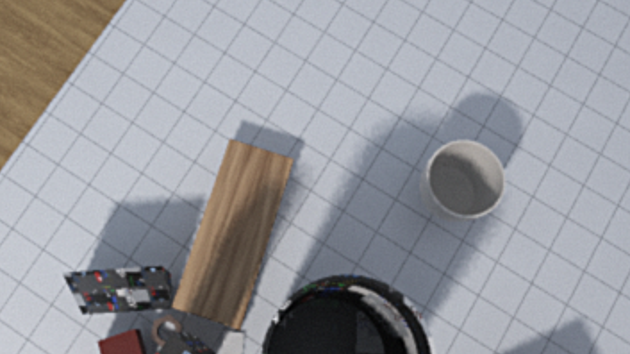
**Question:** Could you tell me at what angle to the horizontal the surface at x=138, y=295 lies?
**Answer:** about 69°

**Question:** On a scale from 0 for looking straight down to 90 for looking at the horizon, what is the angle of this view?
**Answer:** about 12°

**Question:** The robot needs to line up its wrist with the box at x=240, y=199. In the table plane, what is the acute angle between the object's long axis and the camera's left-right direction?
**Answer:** about 73°

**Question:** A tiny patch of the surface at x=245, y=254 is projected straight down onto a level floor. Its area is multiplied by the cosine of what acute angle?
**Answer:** about 0°

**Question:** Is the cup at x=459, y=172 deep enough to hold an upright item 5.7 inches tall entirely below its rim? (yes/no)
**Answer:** no

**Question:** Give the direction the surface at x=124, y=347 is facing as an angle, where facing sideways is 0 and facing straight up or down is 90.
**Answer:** about 90°

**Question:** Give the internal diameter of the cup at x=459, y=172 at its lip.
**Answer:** about 2.6 inches

